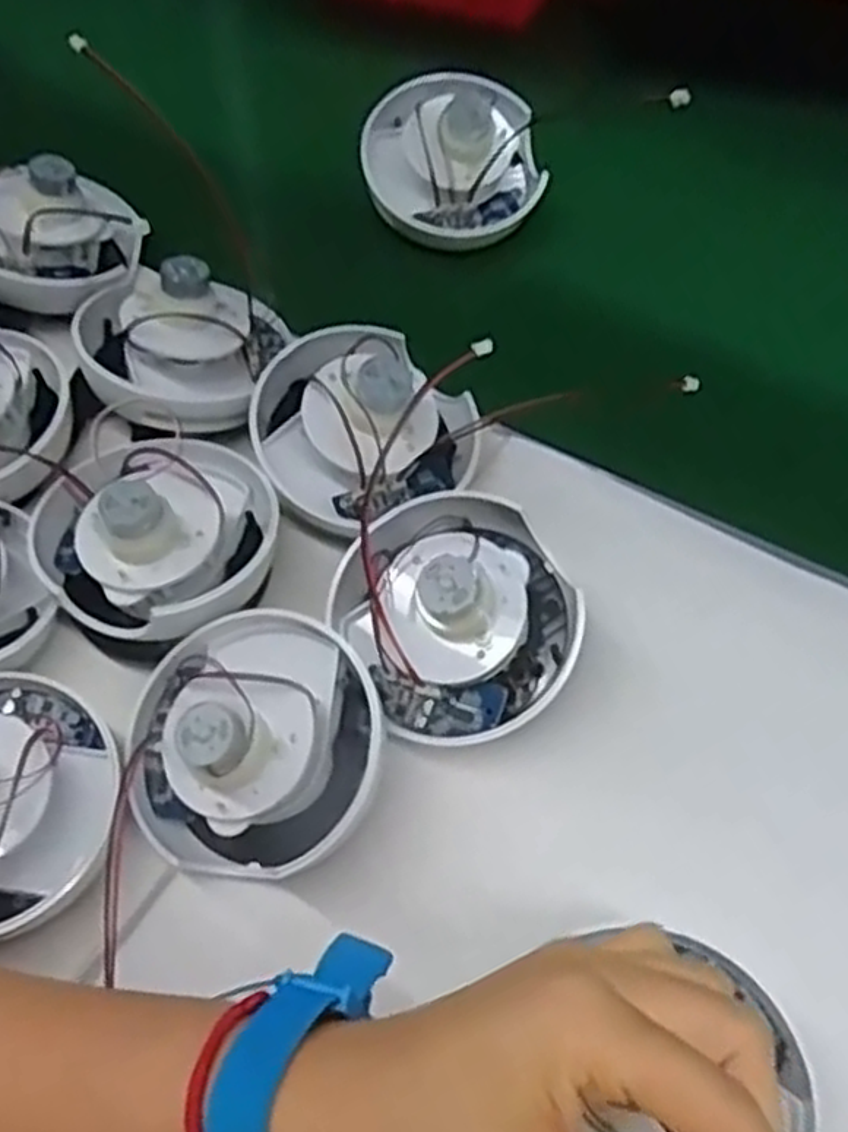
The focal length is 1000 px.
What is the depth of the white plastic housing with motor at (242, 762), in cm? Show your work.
Endpoints: (257, 609), (257, 881)
Actual size ≈ 10.9 cm
Size in pixels = 881 - 609 = 272 px
Depth = focal length * actual size / size in pixels = 1000 * 10.9 / 272 = 40.1 cm
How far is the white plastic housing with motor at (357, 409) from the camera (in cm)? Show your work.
Endpoints: (277, 495), (473, 400)
Actual size ≈ 10.2 cm
Size in pixels = sqrt((473 - 277)^2 + (495 - 400)^2) = 218 px
Depth = focal length * actual size / size in pixels = 1000 * 10.2 / 218 = 46.8 cm
